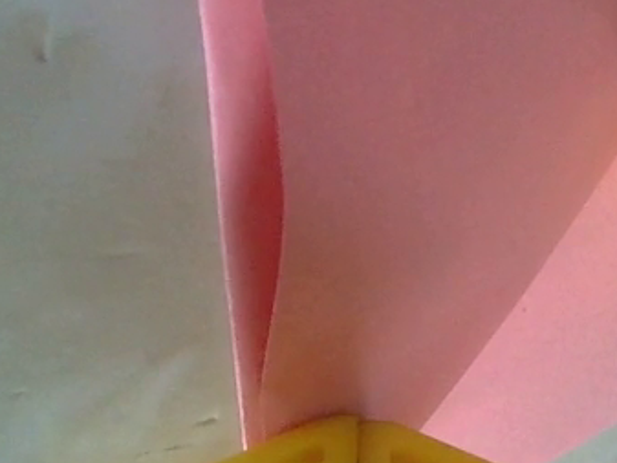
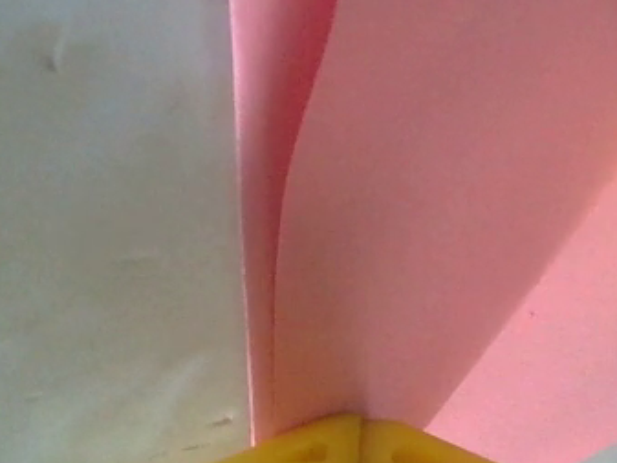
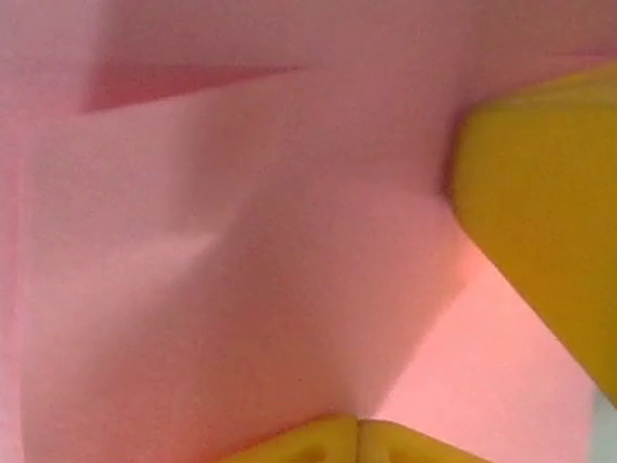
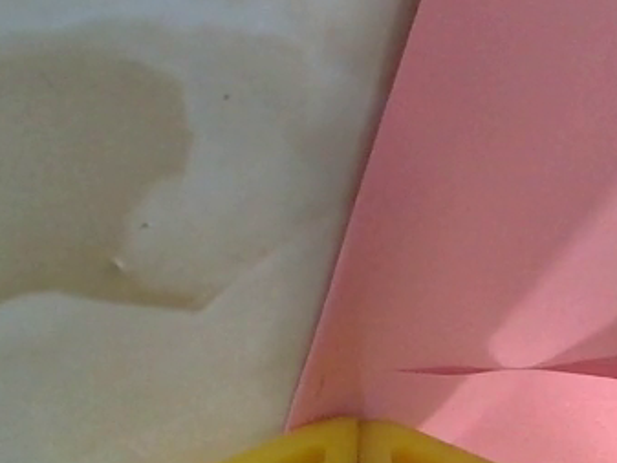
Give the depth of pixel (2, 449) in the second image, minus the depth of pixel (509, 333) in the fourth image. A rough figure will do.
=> -3cm
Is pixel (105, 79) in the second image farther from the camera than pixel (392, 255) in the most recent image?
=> no
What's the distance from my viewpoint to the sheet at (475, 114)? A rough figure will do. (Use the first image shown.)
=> 8cm
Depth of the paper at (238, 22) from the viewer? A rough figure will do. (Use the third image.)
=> 7cm
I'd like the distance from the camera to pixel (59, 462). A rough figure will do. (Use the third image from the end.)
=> 8cm
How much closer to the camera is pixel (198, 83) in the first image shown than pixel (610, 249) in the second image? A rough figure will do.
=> 4cm
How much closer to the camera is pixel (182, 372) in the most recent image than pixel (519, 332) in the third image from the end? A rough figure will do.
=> 2cm
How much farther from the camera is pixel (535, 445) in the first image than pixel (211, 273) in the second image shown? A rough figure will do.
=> 4cm
